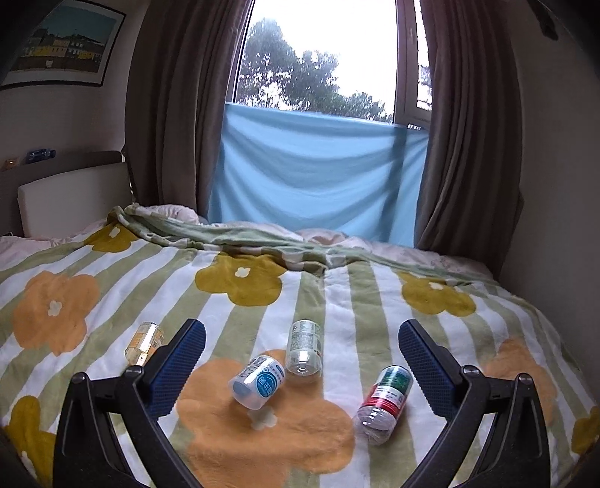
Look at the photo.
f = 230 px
flowered blanket visible = Y
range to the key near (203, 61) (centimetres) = no key in view
